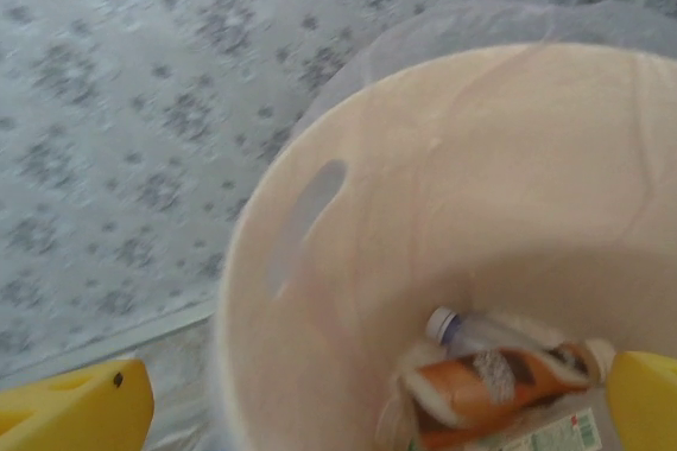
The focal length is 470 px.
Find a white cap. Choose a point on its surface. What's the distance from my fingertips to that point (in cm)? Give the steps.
Where the fingertips would meet: at (379, 378), depth: about 9.3 cm
White cap: at (437, 324), depth: about 43.9 cm
Ahead = object depth - fingertip depth = 43.9 - 9.3 = 34.6 cm
Right of the fingertips: about 5.9 cm
Down from the fingertips: about 7.9 cm
Straight-line distance = sqrt(ahead^2 + right^2 + down^2) = sqrt(34.6^2 + 5.9^2 + 7.9^2) = 36.0 cm
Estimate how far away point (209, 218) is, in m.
0.463
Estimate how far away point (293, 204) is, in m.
0.239
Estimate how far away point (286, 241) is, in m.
0.236
